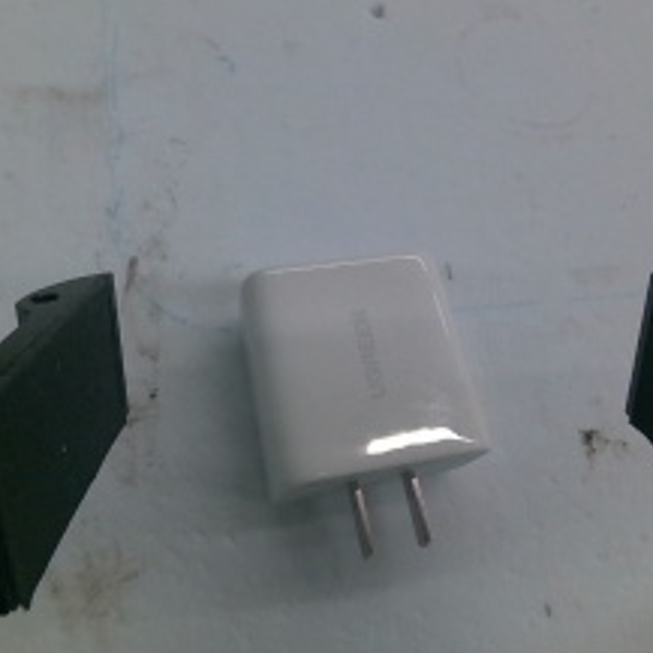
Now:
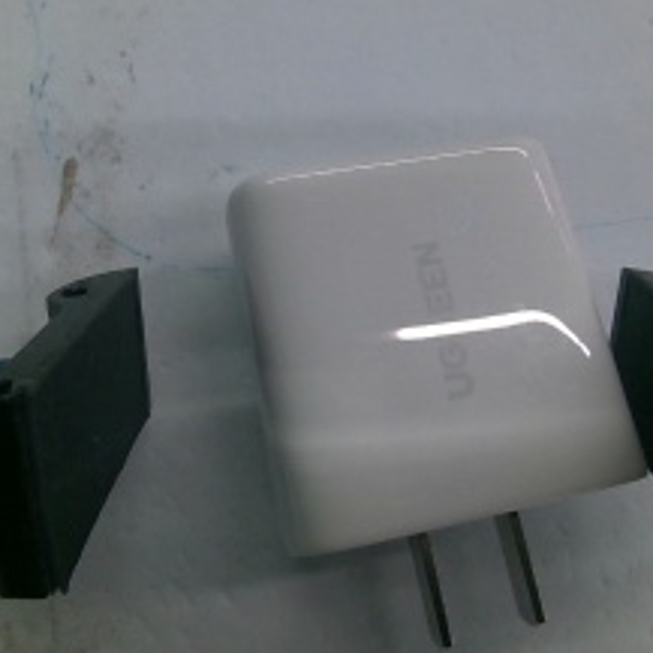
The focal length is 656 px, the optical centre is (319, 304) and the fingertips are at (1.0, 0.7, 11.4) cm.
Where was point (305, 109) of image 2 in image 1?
[287, 228]
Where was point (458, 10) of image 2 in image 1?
[390, 166]
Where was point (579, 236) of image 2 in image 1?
[461, 313]
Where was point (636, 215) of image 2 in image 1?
[506, 301]
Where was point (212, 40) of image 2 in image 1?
[227, 182]
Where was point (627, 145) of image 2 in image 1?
[500, 256]
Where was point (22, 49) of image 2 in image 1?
[102, 185]
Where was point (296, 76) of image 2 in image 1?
[282, 207]
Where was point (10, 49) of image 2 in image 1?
[94, 185]
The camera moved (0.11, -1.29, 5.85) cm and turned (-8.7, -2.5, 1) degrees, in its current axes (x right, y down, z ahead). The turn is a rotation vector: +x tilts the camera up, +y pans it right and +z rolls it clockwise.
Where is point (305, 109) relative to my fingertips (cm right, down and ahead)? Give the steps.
In image 1: (287, 228)
Lens distortion: small
With the camera's turn undone = (287, 228) rotated by (8.7, 2.5, -1) degrees = (313, 125)
Shift in y = 125 - 109 = 16 px
Pixels from centre = 125 - 304 = -179 px
Depth = (focal length * move down - pixels from centre * move ahead) / shift = (656 * (-1.29) - (-179) * 5.85) / 16 = (-846.24 - (-1047.15)) / 16 = 200.91 / 16 = 12.6 cm
Right of the camera = (x - centre x) * depth / focal length = (305 - 319) * 12.6 / 656 = -0.3 cm
Down from the camera = (y - centre y) * depth / focal length = (109 - 304) * 12.6 / 656 = -3.7 cm
Offset = (right, down, depth) - fingertips = (-0.3, -3.7, 12.6) - (1.0, 0.7, 11.4) = (-1.3, -4.4, 1.2) cm
Is that point where the fingertips would close? no
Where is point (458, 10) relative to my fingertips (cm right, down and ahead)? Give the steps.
In image 1: (390, 166)
Lens distortion: small
With the camera's turn undone = (390, 166) rotated by (8.7, 2.5, -1) degrees = (420, 55)
Shift in y = 55 - 10 = 45 px
Pixels from centre = 55 - 304 = -249 px
Depth = (focal length * move down - pixels from centre * move ahead) / shift = (656 * (-1.29) - (-249) * 5.85) / 45 = (-846.24 - (-1456.65)) / 45 = 610.41 / 45 = 13.6 cm
Right of the camera = (x - centre x) * depth / focal length = (458 - 319) * 13.6 / 656 = 2.9 cm
Down from the camera = (y - centre y) * depth / focal length = (10 - 304) * 13.6 / 656 = -6.1 cm
Offset = (right, down, depth) - fingertips = (2.9, -6.1, 13.6) - (1.0, 0.7, 11.4) = (1.9, -6.8, 2.2) cm
Is that point where the fingertips would close? no
